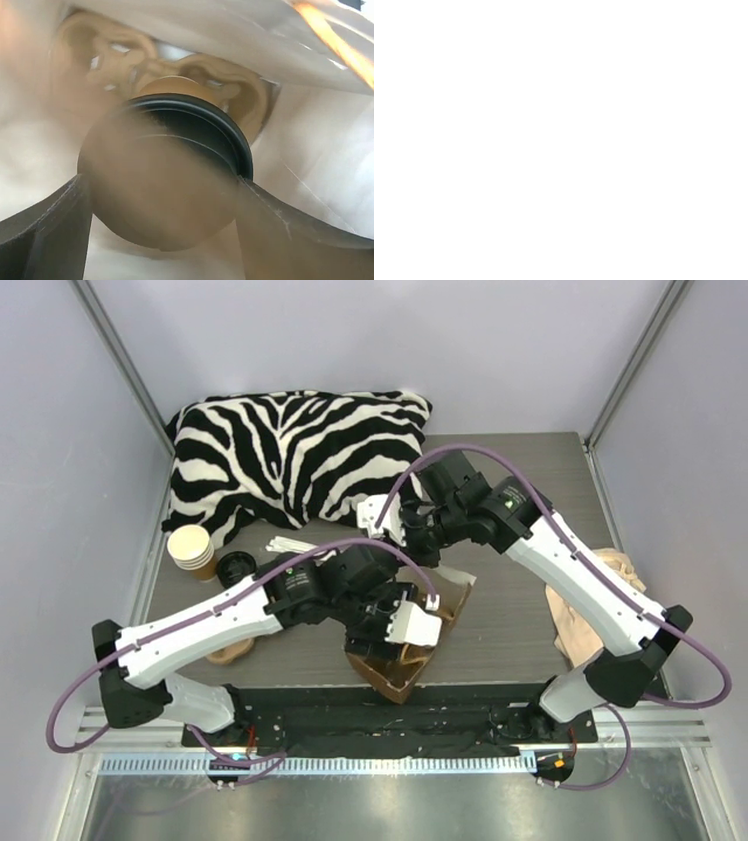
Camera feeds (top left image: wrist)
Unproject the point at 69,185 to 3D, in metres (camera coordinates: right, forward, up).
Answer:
(-0.048, 0.119, -0.019)

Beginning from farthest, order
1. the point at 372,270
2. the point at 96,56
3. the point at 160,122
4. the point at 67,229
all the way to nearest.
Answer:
the point at 96,56 > the point at 160,122 > the point at 67,229 > the point at 372,270

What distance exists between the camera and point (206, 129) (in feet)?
0.443

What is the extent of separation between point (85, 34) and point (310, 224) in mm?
273

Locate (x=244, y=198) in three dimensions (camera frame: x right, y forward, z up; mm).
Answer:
(23, 123, -24)

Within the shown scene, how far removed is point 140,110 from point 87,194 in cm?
4.3

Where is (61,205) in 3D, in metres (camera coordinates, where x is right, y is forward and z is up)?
(-0.042, 0.098, -0.022)

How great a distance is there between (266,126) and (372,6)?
0.155 metres

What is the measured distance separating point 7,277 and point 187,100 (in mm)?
96

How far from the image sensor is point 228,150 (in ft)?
0.451

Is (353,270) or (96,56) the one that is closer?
(353,270)

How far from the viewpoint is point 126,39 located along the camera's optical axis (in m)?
0.287

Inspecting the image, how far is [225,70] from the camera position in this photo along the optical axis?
30.1 cm

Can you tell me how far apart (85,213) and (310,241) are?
8.5cm

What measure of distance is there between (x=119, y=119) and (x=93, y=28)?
18.9 cm

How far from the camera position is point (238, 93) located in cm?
30.9

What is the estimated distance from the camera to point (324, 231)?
0.081 metres

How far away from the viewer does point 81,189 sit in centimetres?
11.8

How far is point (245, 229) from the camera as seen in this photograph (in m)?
0.121

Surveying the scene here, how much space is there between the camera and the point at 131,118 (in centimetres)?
13.4

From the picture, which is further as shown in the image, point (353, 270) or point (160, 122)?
point (160, 122)

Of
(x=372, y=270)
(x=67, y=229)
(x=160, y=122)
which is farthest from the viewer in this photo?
(x=160, y=122)
